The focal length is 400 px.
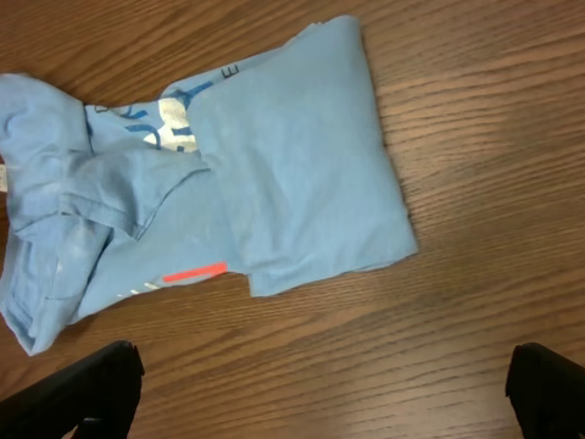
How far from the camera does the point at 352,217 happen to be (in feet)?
0.904

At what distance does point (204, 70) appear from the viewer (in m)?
0.348

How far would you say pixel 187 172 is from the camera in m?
0.328

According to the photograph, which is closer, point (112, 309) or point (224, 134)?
point (224, 134)

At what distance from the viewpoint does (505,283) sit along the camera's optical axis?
27.9 cm

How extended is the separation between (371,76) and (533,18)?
12.2cm

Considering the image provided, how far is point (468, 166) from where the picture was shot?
0.285 meters

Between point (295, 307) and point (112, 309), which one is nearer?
point (295, 307)

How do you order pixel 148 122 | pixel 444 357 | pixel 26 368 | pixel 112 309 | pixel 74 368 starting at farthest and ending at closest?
pixel 26 368 > pixel 112 309 > pixel 148 122 > pixel 444 357 > pixel 74 368

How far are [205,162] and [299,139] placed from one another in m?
0.088

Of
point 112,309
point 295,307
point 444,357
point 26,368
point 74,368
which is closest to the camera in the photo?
point 74,368

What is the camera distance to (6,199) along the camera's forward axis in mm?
392

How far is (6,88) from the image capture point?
36.8 cm

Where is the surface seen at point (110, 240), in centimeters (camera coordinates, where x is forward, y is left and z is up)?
(34.6, 15.3, -1.8)

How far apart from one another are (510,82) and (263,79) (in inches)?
7.09

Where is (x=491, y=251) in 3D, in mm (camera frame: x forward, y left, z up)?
(282, -148, -24)

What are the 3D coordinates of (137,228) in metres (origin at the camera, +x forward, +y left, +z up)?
(0.337, 0.127, -0.007)

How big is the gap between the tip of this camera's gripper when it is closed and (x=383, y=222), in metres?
0.188

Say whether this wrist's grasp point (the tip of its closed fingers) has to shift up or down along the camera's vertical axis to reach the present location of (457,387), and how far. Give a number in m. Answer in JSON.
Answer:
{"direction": "down", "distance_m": 0.093}

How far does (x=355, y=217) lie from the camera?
0.903 ft

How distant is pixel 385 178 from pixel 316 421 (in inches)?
8.18

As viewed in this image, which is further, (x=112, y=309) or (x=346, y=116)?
(x=112, y=309)

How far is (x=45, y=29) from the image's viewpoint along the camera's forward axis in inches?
15.62

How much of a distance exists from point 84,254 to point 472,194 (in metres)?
0.310

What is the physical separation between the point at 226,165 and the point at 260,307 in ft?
0.402

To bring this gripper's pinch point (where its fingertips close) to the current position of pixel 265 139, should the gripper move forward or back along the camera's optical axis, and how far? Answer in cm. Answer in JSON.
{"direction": "forward", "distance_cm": 19.4}

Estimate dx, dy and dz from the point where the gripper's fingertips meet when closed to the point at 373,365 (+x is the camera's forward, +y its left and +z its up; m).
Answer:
(0.216, -0.057, -0.081)
